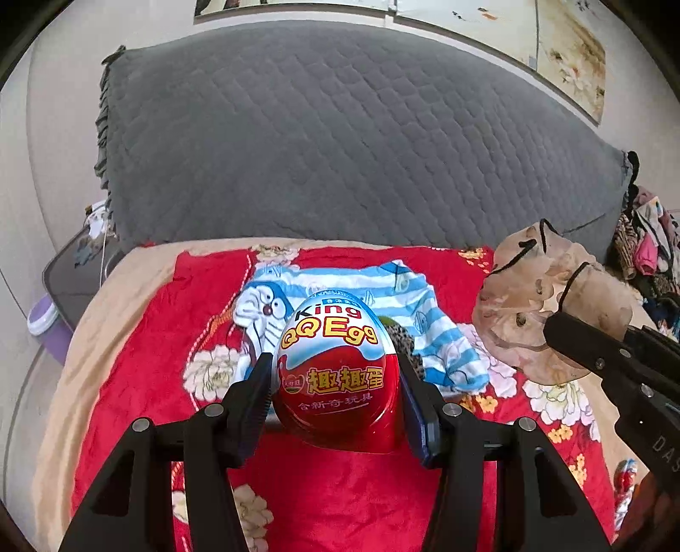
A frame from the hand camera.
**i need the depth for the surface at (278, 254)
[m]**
About 0.556 m

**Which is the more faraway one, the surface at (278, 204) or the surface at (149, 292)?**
The surface at (278, 204)

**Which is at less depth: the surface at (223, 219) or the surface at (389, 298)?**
The surface at (389, 298)

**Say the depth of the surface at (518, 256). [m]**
About 0.106 m

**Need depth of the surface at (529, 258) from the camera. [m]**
About 0.100 m

